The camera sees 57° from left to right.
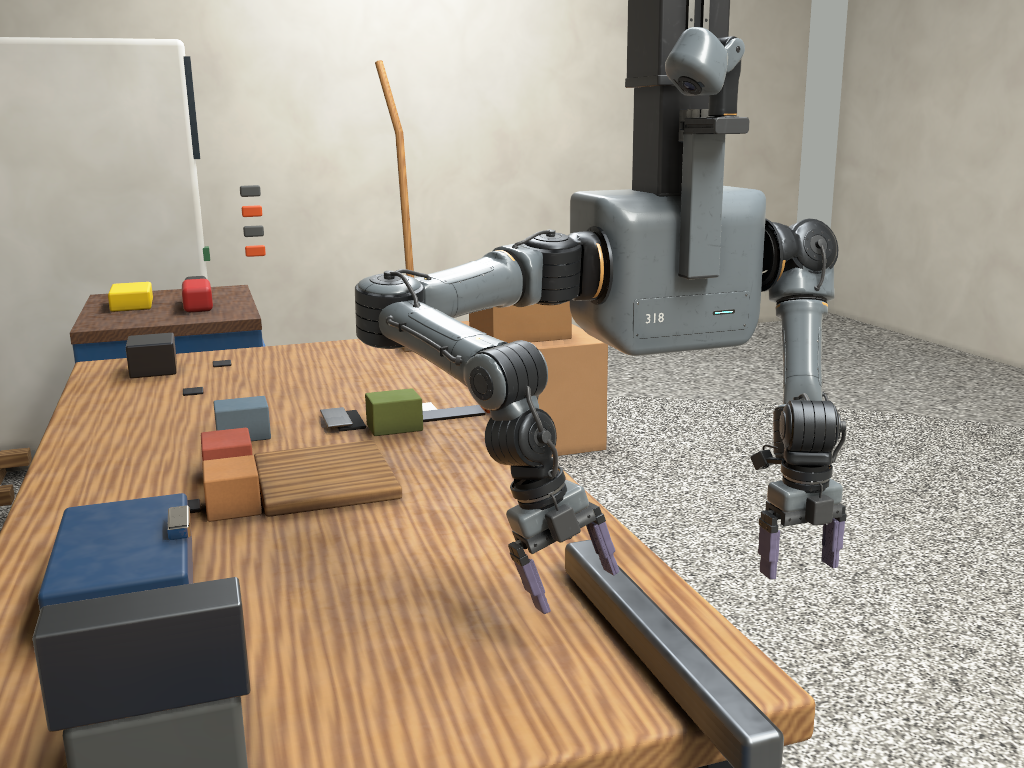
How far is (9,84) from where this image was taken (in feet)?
12.72

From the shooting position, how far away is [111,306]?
3.36m

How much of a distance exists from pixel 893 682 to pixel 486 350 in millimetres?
2019

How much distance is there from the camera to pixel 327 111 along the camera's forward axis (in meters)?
5.78

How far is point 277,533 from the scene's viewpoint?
5.142 feet

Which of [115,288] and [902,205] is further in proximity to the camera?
[902,205]

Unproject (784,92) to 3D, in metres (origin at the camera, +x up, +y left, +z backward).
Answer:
(2.065, -1.931, -6.723)

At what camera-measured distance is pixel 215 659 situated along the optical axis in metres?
0.90

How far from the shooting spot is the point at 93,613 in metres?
0.88

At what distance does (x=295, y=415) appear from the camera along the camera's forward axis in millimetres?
2195

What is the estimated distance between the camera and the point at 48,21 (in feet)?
17.04

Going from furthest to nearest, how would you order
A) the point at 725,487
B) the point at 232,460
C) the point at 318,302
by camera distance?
1. the point at 318,302
2. the point at 725,487
3. the point at 232,460

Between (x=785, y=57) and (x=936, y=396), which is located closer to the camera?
(x=936, y=396)

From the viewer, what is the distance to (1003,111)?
5.71m

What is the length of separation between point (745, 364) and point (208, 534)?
4823 millimetres

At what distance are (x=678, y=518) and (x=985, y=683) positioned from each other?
1.30 metres

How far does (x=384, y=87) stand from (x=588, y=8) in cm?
252.8

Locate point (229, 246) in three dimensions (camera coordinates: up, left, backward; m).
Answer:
(0.839, 1.724, -5.792)

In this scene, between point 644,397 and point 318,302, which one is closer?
point 644,397

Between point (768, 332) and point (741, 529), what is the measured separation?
11.509 feet

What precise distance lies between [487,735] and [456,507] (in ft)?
2.11

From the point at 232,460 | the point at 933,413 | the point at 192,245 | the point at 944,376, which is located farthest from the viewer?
the point at 944,376

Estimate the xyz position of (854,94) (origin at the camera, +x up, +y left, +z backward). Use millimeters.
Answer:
(2122, -2510, -6955)
